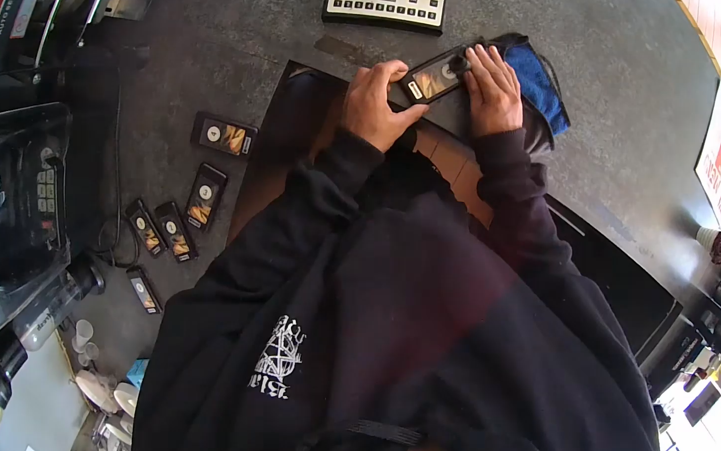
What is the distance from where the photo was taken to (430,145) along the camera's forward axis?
1.163m

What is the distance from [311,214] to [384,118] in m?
0.131

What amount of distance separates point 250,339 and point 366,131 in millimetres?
235

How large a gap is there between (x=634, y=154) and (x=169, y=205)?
2.538ft

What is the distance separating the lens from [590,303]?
0.759 feet

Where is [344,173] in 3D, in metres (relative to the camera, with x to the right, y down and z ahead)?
(-0.019, -0.058, 0.338)

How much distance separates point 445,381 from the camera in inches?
6.47

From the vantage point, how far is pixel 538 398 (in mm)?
145

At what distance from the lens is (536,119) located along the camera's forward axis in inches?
13.03

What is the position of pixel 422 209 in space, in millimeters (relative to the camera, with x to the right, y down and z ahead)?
(64, -16, 307)

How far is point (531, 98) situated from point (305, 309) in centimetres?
36.9

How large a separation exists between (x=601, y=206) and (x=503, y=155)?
0.873 ft

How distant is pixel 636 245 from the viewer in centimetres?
42.7

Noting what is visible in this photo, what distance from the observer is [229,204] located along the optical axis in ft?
1.341

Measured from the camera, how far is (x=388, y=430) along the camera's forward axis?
0.396 feet

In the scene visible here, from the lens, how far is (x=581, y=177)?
384 mm

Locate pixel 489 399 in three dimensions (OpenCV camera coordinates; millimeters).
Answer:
(76, 106, 151)
